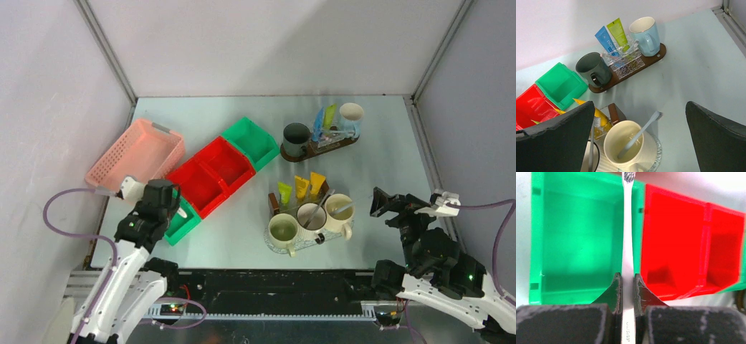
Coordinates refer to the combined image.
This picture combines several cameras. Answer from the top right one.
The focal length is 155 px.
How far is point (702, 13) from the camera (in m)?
0.620
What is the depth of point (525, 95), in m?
0.570
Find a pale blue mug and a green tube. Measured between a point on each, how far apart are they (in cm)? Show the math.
Pale blue mug: at (644, 31), depth ≈ 44.3 cm
Green tube: at (617, 30), depth ≈ 46.8 cm
Gap in the image plane ≈ 8.2 cm
Depth gap = 46.8 - 44.3 = 2.5 cm
Total distance = √(gap in the image plane² + depth gap²) = √(8.2² + 2.5²) = 8.6 cm
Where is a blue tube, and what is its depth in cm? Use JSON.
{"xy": [604, 37], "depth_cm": 45.9}
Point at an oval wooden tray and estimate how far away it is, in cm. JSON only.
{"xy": [650, 59], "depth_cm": 52.7}
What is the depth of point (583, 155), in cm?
12.1
